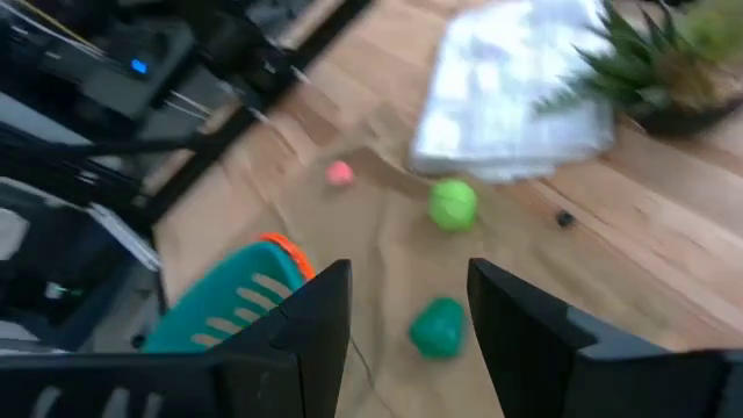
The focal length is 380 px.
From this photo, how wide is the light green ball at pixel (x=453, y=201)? roughly 4.8 centimetres
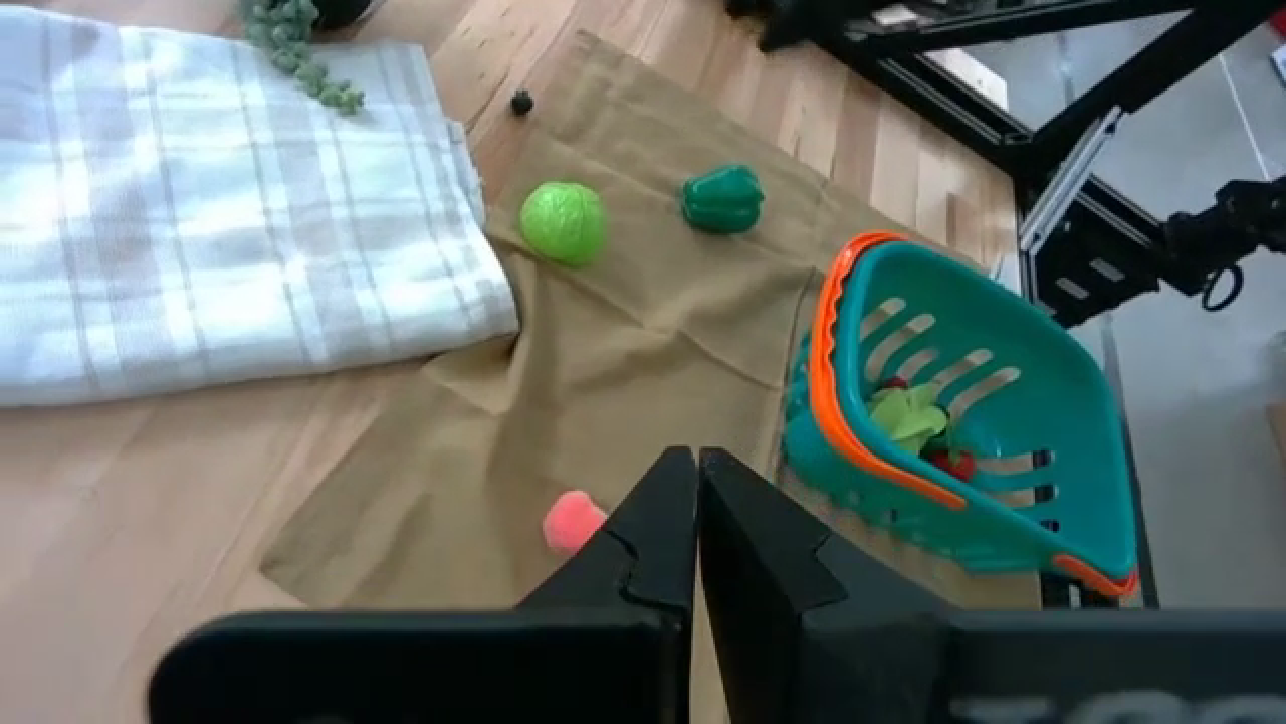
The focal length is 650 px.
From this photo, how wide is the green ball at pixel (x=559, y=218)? roughly 4.8 centimetres
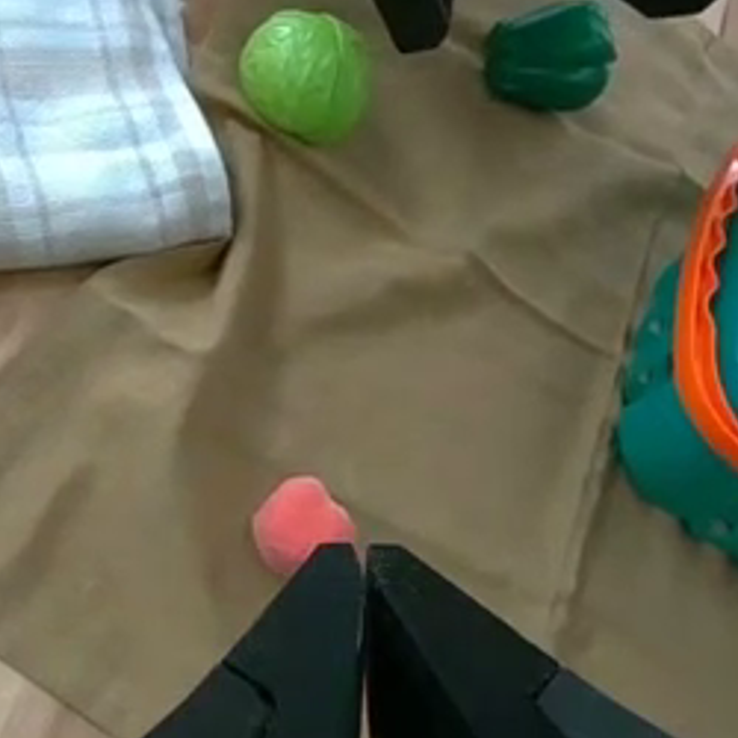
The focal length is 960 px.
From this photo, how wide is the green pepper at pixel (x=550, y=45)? roughly 5.6 centimetres
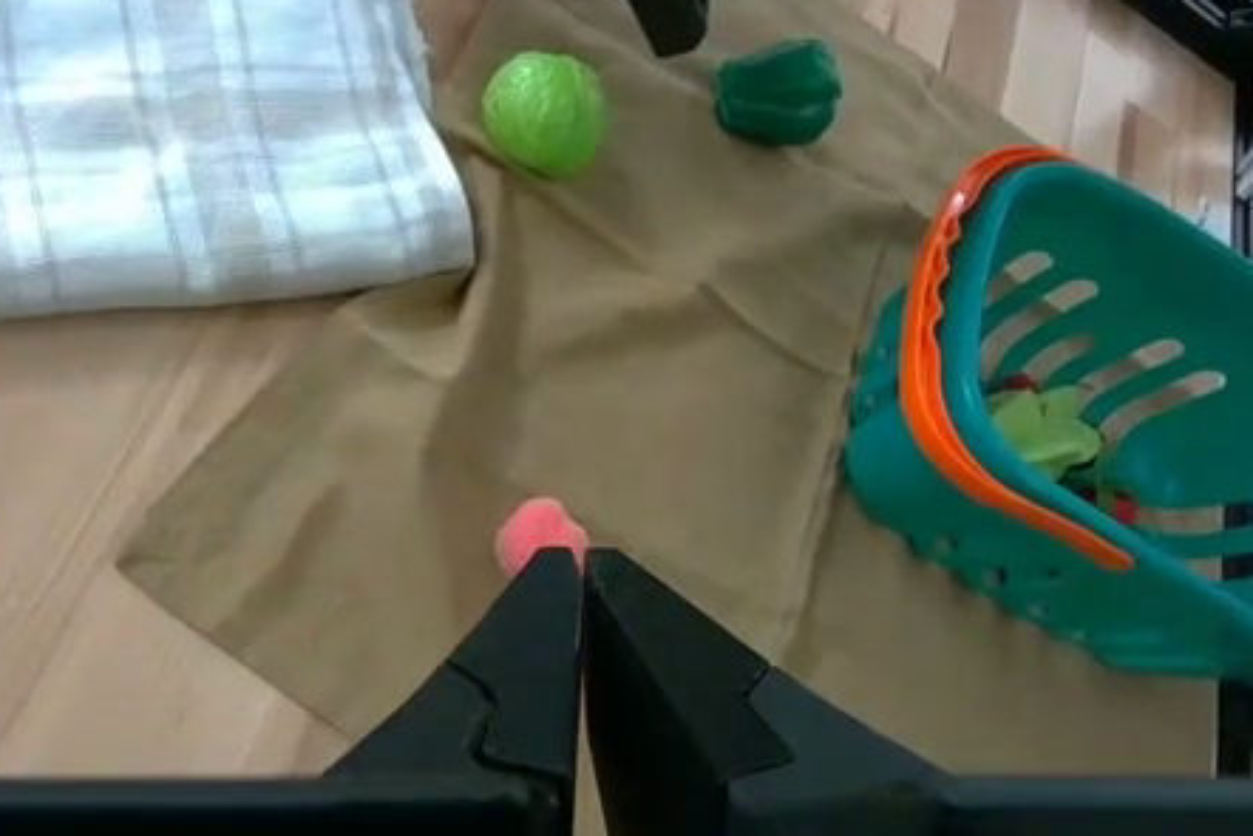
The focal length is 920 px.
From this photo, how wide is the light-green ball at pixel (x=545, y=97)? roughly 4.9 centimetres
